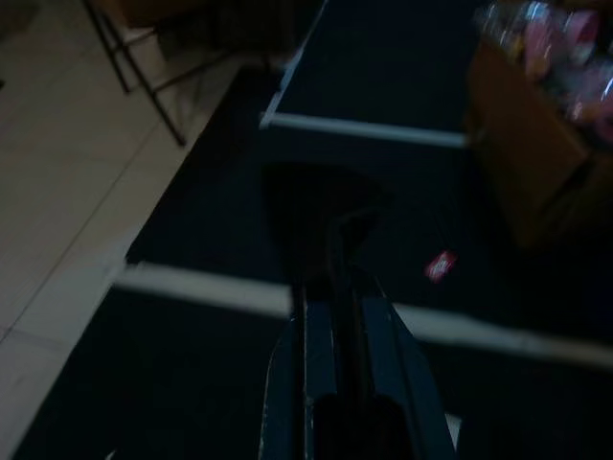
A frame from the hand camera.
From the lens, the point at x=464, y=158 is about 43.5 inches away.
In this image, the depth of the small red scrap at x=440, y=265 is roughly 35.6 inches.
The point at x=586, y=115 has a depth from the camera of 27.5 inches.
